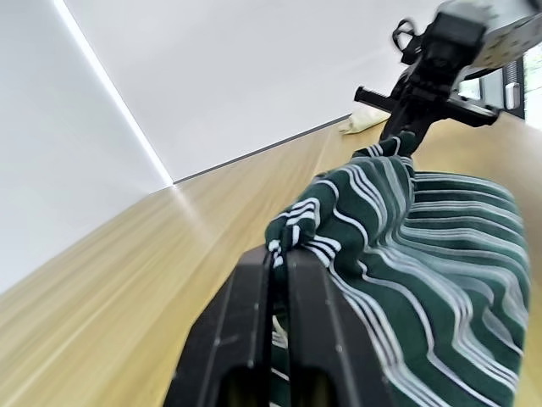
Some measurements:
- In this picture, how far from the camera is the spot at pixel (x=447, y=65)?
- The z-distance from the camera to the spot at pixel (x=447, y=65) is 20.0 cm.
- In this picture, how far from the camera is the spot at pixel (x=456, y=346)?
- The z-distance from the camera to the spot at pixel (x=456, y=346) is 11.5 cm.
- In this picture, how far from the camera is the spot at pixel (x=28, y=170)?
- The z-distance from the camera to the spot at pixel (x=28, y=170) is 61.3 cm.
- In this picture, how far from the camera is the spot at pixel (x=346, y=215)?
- The z-distance from the camera to the spot at pixel (x=346, y=215) is 11.7 cm.
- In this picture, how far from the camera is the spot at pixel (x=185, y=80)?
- The z-distance from the camera to the spot at pixel (x=185, y=80) is 81.5 cm.
